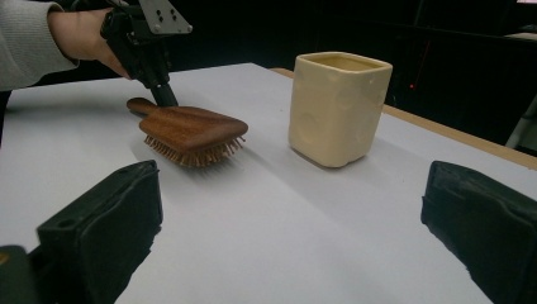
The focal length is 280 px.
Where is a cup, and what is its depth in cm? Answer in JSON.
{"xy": [342, 79], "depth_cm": 25.0}
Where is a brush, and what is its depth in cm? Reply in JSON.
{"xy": [194, 134], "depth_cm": 25.9}
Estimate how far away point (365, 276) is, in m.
0.190
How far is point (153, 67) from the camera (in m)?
0.366
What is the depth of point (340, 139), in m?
0.282
